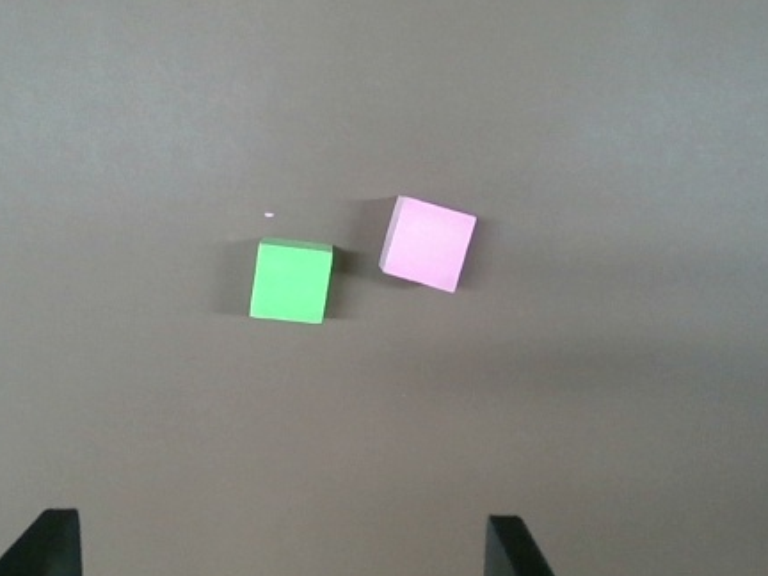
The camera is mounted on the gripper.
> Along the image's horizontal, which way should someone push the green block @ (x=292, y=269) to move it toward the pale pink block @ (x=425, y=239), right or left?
right
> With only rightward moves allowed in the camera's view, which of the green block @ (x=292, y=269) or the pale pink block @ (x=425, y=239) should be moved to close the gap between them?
the green block
